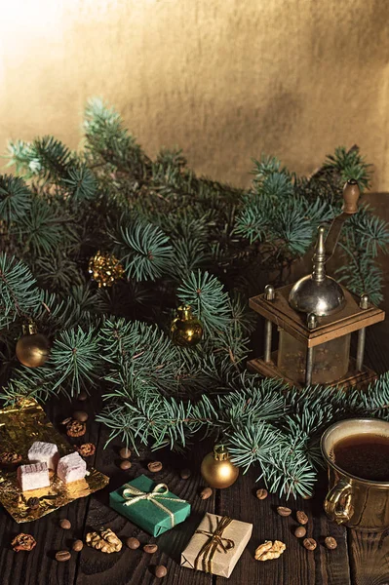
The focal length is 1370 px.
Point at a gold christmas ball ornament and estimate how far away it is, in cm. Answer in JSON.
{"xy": [218, 468], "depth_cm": 107.0}
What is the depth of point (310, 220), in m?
1.250
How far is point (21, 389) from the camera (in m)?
1.146
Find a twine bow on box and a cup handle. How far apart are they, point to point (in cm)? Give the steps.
Twine bow on box: at (150, 497), depth ~ 106.6 cm
Cup handle: at (335, 502), depth ~ 101.6 cm
Offset in the image plane ~ 13.9 cm
Depth offset = 106.6 - 101.6 = 5.0 cm
Straight-line distance = sqrt(offset in the image plane**2 + depth offset**2) = sqrt(13.9**2 + 5.0**2) = 14.8 cm
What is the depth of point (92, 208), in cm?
129.2
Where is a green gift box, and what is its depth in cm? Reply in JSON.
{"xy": [149, 505], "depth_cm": 105.8}
